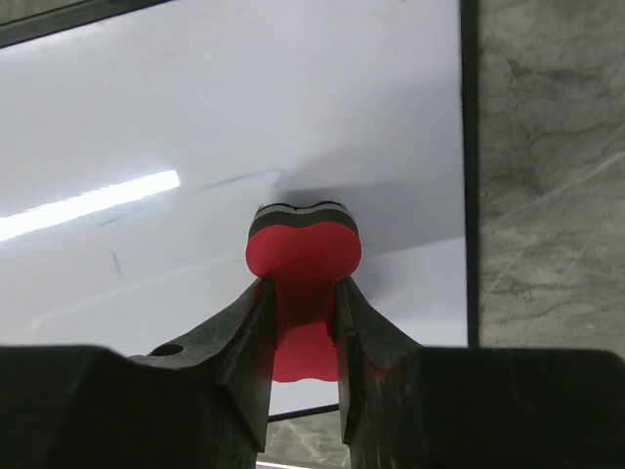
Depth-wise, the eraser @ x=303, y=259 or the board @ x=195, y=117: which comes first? the eraser
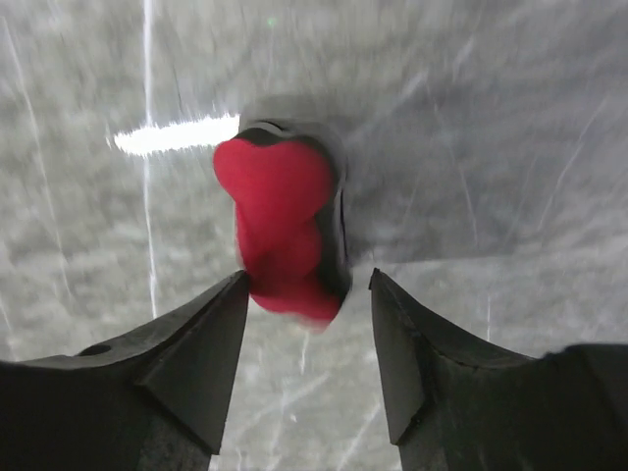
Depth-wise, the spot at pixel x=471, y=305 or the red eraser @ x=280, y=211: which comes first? the red eraser @ x=280, y=211
